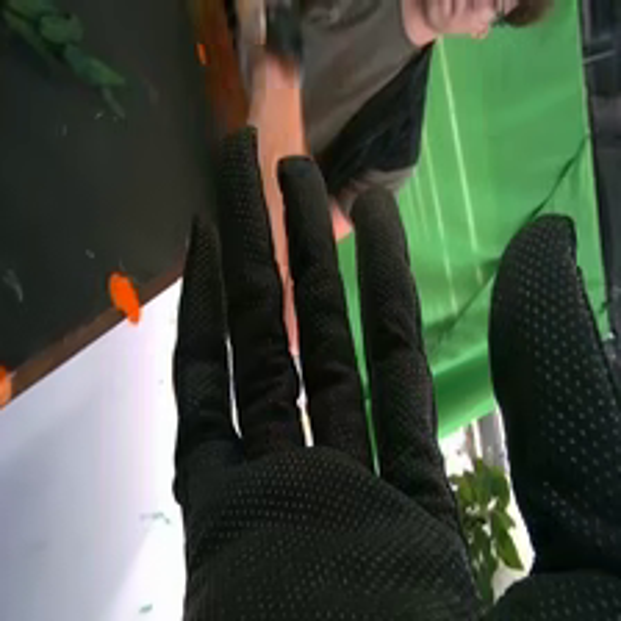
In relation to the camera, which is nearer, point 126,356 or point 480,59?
point 126,356

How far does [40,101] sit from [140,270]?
0.241 feet

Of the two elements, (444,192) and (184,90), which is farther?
(444,192)

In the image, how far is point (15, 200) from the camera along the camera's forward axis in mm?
148

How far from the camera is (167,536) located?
194 mm

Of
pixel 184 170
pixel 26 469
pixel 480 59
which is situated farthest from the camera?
pixel 480 59

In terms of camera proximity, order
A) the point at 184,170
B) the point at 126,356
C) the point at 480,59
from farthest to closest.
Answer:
the point at 480,59, the point at 184,170, the point at 126,356

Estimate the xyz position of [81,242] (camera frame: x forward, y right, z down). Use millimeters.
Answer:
(177, -132, -21)

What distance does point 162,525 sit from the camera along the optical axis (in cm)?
19.2

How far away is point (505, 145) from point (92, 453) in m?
1.582

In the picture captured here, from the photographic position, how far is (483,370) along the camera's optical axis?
4.705ft

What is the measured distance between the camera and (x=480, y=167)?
4.478 feet

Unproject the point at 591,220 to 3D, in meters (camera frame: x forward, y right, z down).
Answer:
(1.337, 1.199, -0.213)

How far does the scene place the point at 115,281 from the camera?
0.636 feet

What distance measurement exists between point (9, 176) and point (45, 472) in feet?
0.267

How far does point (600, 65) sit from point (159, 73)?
3428 mm

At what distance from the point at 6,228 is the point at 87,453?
0.225 feet

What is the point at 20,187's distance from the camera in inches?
5.99

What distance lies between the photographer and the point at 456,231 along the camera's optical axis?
1397 millimetres

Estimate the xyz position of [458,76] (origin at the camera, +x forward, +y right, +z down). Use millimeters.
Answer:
(1343, 627, -564)

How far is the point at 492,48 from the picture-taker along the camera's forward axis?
52.16 inches

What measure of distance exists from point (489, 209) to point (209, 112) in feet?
4.437

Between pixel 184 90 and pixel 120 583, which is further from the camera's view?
pixel 184 90
